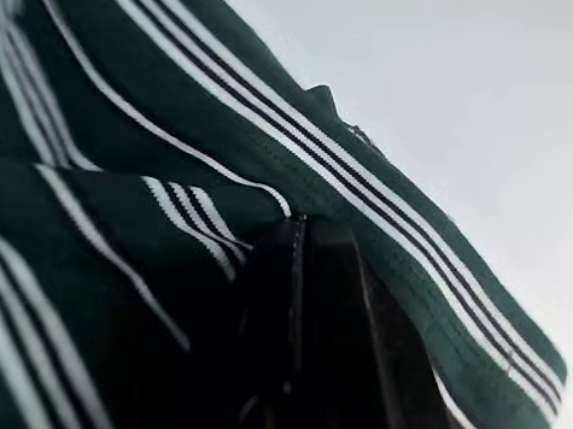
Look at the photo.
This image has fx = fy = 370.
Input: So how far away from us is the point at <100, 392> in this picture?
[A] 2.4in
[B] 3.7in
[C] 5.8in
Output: B
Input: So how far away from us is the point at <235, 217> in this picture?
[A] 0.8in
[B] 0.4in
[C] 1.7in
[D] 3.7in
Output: D
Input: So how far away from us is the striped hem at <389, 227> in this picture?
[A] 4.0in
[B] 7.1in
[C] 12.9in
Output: A
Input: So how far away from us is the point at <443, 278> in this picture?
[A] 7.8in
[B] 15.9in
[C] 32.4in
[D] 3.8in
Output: D
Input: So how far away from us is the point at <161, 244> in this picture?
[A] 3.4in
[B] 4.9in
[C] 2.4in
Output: A
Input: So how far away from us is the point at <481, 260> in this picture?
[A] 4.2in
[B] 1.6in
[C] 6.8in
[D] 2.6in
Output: A
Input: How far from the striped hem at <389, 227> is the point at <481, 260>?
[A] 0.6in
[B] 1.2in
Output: B
